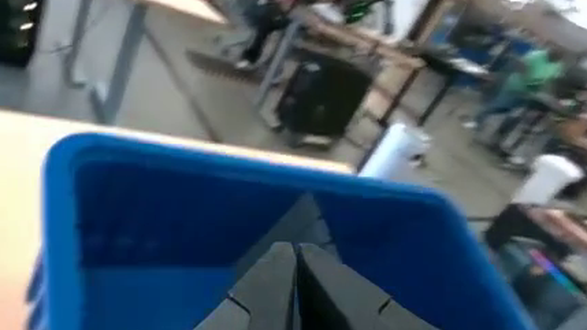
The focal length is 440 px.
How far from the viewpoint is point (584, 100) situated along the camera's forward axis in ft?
16.599

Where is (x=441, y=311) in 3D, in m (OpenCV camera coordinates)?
(0.199, 0.199, 0.612)

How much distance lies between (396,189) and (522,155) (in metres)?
5.318

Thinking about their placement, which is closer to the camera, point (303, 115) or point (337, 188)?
point (337, 188)

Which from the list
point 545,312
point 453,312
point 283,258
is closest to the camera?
point 283,258

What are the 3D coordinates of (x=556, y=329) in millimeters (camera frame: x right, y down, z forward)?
(1120, 707, 1970)

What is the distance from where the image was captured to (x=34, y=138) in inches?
31.53

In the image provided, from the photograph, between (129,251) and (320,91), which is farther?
(320,91)

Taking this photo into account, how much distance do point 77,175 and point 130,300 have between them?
0.664 feet

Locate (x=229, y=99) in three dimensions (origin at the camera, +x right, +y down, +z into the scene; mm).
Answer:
(-522, -520, 3537)

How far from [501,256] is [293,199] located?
232.2cm

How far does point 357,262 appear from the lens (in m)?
0.681

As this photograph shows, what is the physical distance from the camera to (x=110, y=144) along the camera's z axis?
36.8 centimetres

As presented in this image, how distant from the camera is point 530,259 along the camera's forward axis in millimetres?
2283

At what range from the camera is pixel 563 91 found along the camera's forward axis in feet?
16.579

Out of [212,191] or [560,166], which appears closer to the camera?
[212,191]

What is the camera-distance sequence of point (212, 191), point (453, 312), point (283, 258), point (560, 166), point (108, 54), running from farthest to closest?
point (560, 166) → point (108, 54) → point (453, 312) → point (212, 191) → point (283, 258)

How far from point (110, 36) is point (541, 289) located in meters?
3.295

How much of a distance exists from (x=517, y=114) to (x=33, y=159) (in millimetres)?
5338

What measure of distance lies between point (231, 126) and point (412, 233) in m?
2.581

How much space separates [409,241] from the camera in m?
0.660

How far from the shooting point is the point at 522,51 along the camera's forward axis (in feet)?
16.386

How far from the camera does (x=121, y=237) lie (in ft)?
1.499
